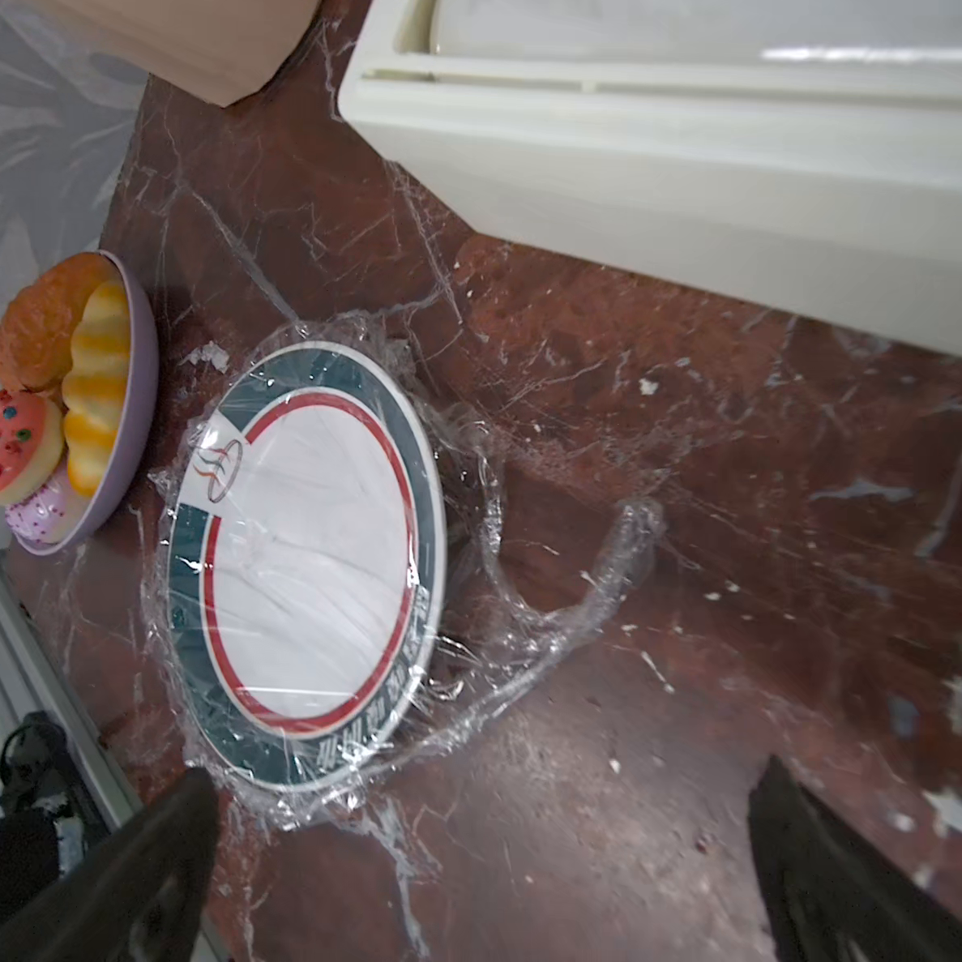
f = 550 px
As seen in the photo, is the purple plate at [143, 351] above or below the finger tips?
Above.

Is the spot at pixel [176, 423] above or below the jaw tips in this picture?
Above.

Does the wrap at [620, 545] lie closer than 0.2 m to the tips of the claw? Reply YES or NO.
YES.

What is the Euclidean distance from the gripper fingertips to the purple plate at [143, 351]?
Roughly 0.338 m.

